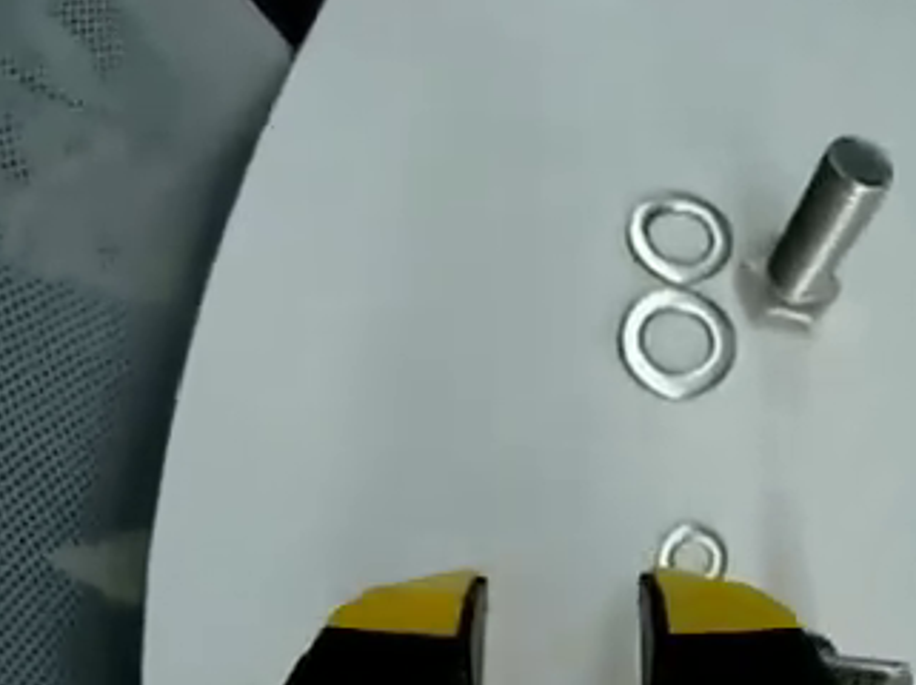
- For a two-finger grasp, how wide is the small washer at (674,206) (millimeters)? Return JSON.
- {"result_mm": 35}
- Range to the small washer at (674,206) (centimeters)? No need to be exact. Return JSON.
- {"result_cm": 21}
